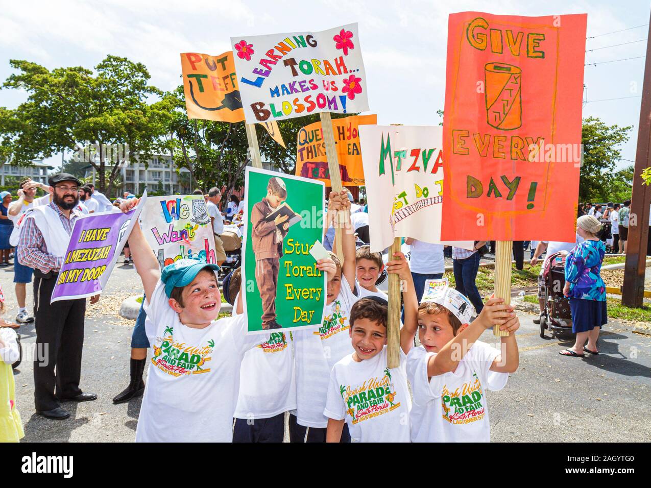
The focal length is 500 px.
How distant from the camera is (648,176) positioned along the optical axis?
7669mm

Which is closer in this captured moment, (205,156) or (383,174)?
(383,174)

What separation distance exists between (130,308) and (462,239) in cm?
663

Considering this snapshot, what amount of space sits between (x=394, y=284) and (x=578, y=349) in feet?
15.0

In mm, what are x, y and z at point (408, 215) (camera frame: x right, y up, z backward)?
(519, 181, -3152)

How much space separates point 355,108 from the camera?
3.74 meters

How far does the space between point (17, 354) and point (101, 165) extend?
2959 cm

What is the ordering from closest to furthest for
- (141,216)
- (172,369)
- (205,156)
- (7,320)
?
(172,369)
(141,216)
(7,320)
(205,156)

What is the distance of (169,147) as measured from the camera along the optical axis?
2964 centimetres

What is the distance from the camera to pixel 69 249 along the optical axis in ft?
10.6

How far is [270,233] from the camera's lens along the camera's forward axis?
9.16 feet

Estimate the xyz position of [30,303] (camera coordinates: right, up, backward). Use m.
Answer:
(-5.19, -1.05, -8.89)

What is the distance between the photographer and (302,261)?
9.65 ft

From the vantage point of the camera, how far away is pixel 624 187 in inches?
2022

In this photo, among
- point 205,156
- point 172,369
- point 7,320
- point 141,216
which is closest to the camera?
point 172,369

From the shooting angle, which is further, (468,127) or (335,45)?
(335,45)

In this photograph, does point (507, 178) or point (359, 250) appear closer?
point (507, 178)

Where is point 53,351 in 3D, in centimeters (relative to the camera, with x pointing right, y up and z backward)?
(-244, -96, -452)

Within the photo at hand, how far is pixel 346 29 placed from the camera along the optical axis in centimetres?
372

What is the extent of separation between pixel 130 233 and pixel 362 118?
3.70 metres

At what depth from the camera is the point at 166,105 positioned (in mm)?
30216

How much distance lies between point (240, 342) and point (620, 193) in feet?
183

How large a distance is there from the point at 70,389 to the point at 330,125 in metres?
3.56
